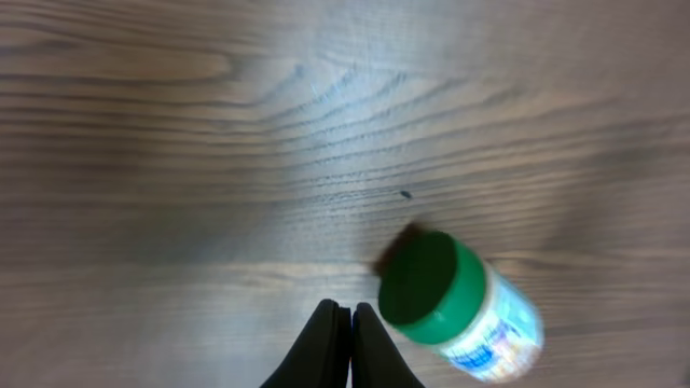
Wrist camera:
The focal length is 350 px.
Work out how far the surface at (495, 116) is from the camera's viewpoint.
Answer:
About 23.3 centimetres.
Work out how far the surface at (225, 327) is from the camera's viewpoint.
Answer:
About 23.2 centimetres.
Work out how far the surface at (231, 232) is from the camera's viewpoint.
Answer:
About 21.5 centimetres.
